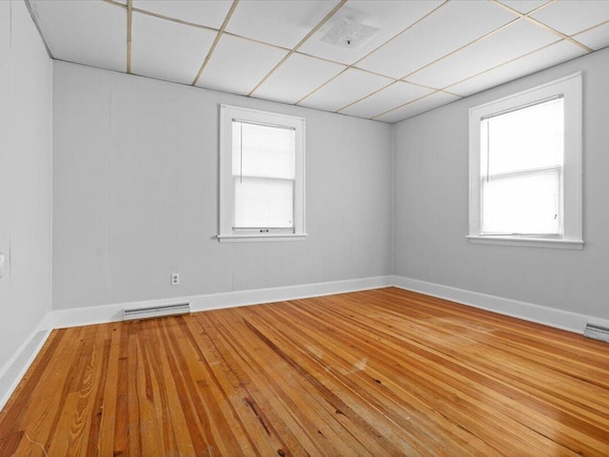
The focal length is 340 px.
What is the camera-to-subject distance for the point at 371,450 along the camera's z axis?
153cm

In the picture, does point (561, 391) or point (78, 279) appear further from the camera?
point (78, 279)

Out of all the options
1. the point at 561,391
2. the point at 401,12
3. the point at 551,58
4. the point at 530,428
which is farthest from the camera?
the point at 551,58

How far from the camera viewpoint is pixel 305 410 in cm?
186

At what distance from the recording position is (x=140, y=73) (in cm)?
369

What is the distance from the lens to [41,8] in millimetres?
2564

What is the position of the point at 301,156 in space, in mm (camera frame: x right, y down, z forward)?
(-41, -1010, 4738)

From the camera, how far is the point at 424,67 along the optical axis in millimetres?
3484

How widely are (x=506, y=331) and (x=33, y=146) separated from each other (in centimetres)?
444

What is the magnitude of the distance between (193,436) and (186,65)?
3328 mm

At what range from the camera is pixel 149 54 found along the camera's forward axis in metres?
3.27

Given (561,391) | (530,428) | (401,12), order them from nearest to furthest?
(530,428) → (561,391) → (401,12)

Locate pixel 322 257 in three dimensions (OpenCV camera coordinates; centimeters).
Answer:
(27, 42, 492)

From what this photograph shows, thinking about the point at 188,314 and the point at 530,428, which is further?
the point at 188,314

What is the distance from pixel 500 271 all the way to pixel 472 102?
2146mm

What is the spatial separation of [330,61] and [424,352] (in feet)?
9.39

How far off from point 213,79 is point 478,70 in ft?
9.48

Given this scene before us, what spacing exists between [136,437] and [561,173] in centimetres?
413

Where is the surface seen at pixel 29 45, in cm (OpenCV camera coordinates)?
(-207, -138, 259)

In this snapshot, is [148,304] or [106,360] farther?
[148,304]

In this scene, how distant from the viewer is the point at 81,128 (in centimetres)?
350

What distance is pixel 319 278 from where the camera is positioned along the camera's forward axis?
489 cm

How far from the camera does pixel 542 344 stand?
2.85 m
